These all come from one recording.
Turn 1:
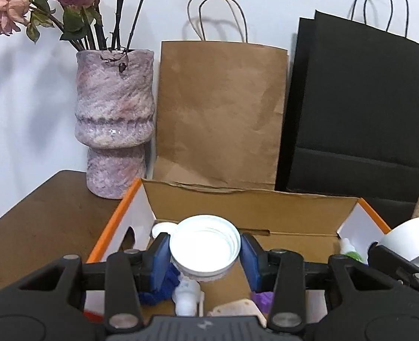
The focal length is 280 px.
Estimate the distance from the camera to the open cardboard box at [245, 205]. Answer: 390 mm
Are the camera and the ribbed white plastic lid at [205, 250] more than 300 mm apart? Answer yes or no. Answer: No
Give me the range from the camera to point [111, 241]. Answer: 253 mm
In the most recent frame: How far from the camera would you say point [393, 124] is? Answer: 361 mm
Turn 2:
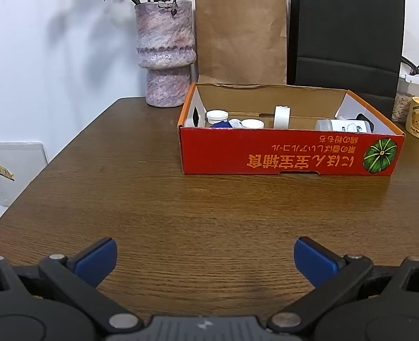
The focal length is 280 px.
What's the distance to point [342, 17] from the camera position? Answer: 476 mm
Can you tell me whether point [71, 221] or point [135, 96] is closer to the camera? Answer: Point [71, 221]
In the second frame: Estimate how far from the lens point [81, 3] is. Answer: 606 mm
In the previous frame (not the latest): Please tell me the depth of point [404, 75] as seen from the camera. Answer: 333 mm
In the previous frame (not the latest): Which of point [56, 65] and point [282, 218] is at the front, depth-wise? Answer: Point [282, 218]
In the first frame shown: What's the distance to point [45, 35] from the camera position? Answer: 468 mm
